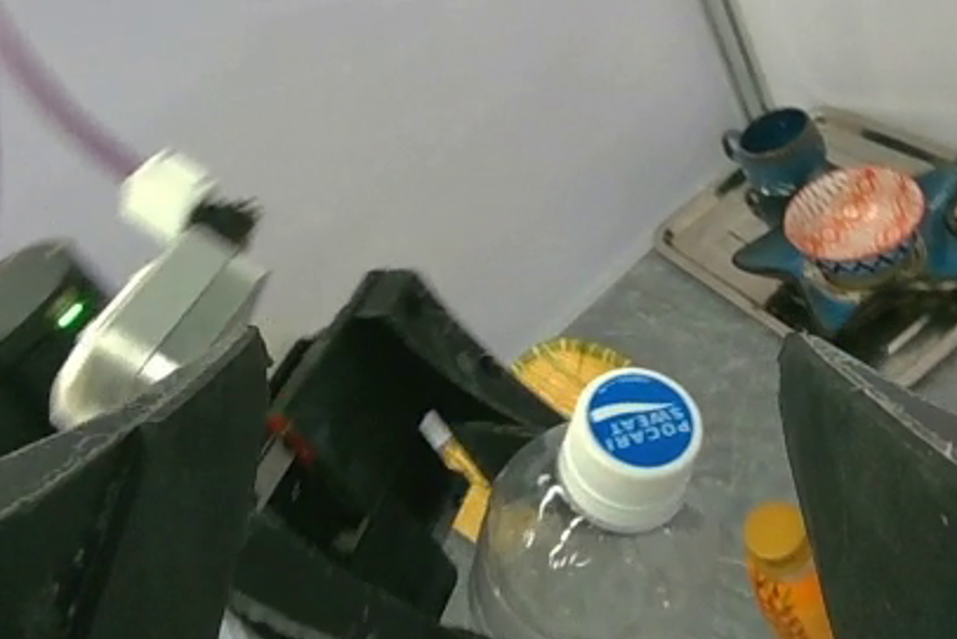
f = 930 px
Question: Moving a pointer rightward across the image, is the bottle cap @ [630, 442] reached after the orange bottle @ [783, 576]?
Answer: No

Question: If a robot that mixes up left and right were told to grab the one on the left in this view, which of the orange bottle @ [783, 576] or the bottle cap @ [630, 442] would it grab?
Answer: The orange bottle

